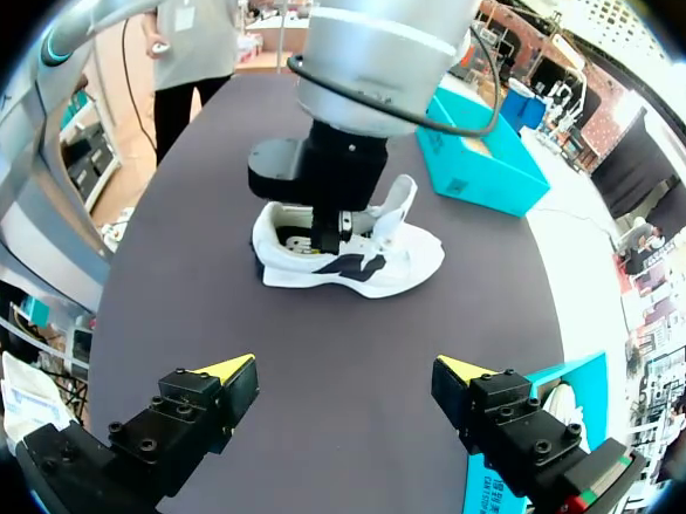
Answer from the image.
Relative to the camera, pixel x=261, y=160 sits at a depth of eight inches.
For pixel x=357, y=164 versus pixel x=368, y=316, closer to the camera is pixel x=357, y=164.
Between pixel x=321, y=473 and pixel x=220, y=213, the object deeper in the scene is pixel x=220, y=213.
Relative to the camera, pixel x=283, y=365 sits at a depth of twelve inches.
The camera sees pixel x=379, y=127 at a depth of five inches.
